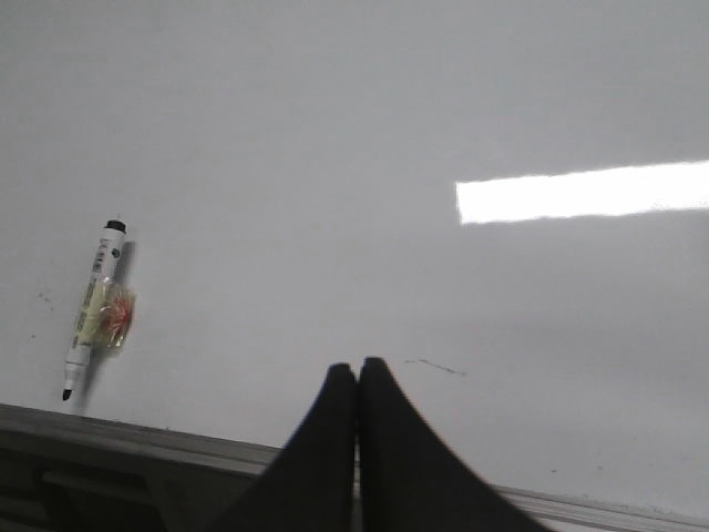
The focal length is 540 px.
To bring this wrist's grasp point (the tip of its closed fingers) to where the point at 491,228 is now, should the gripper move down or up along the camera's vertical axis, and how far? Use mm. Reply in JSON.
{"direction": "up", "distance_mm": 47}

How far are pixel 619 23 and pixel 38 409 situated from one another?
0.481 metres

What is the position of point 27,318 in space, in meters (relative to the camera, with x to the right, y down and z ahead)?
(-0.264, 0.051, 0.435)

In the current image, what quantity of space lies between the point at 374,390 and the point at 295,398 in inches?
9.91

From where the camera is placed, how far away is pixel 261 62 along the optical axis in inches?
17.30

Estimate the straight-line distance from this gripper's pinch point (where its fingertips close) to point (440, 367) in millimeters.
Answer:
206

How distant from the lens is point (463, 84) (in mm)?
372

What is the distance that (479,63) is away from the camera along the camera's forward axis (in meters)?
0.374

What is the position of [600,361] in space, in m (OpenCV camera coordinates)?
(0.128, 0.057, 0.289)

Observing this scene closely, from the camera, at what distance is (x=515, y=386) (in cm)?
29.9

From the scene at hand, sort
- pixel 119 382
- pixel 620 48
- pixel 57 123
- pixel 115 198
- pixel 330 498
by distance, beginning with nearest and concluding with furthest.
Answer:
pixel 330 498, pixel 620 48, pixel 119 382, pixel 115 198, pixel 57 123

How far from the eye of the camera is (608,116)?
33.2 centimetres

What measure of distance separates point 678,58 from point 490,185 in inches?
5.26

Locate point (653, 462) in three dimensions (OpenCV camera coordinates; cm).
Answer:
(14.3, 10.1, 26.7)

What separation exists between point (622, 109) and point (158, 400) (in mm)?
350

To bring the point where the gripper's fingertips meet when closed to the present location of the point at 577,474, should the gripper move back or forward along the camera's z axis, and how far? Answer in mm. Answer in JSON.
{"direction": "forward", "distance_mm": 158}

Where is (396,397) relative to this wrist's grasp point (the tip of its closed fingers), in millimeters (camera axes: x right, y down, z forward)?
(6, -7, -22)

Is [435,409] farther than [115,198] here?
No

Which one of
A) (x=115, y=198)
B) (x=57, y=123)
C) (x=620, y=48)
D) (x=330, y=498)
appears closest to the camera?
(x=330, y=498)

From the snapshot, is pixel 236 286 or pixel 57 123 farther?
pixel 57 123

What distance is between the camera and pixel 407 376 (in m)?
0.319

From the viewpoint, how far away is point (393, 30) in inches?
15.99

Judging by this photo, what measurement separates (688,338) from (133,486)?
1.427ft

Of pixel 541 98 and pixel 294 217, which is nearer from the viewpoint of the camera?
pixel 541 98

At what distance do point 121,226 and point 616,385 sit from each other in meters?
0.349

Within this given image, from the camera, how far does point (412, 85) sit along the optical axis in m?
0.386

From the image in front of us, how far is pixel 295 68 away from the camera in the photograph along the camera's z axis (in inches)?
16.78
